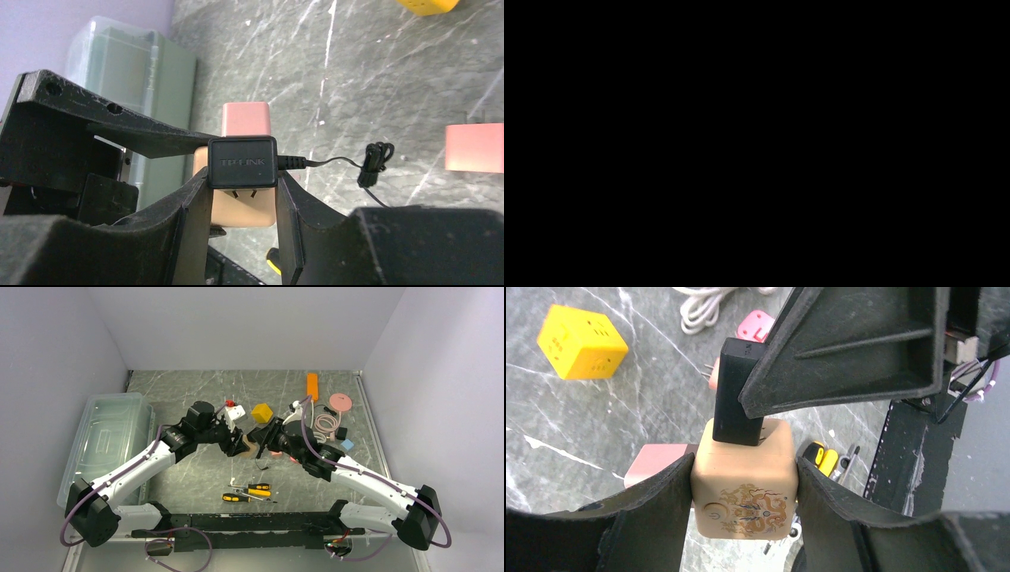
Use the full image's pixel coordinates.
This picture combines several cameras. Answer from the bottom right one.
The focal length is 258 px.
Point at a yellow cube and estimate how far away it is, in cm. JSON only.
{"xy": [580, 341], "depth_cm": 26.6}
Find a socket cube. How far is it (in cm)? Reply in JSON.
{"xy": [744, 506], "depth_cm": 13.4}
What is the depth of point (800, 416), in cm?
37.3
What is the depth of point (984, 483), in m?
0.391
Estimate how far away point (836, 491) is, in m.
0.094
